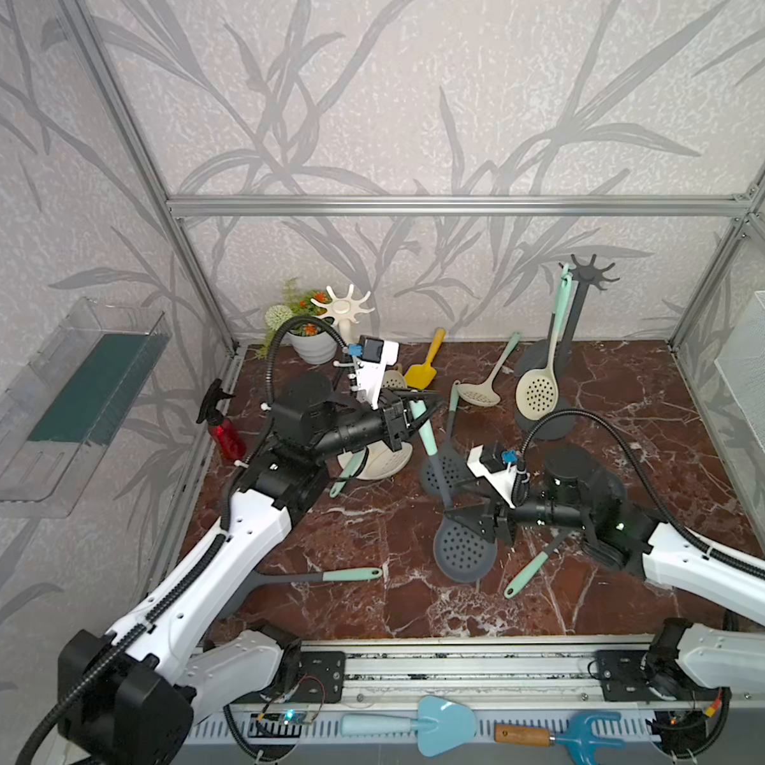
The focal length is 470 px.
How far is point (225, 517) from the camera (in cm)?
49.7
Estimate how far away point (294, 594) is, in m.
0.837
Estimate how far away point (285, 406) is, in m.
0.522
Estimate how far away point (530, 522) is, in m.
0.642
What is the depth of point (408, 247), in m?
1.058
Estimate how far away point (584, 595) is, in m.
0.832
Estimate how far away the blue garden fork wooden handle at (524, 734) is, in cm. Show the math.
Physical size ~ 8.8 cm
Edge pixels: (493, 730), (554, 738)
Apparent size = sqrt((554 - 493)**2 + (738 - 730)**2) = 62 px
Distance from the camera = focal length * physical size / apparent size = 470 * 8.8 / 62 = 66.7 cm
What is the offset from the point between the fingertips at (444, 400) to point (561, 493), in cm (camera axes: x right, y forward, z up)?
14.6, -7.6, -11.5
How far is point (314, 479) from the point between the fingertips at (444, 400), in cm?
21.1
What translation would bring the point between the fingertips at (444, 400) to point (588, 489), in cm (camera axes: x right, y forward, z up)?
17.0, -10.2, -10.3
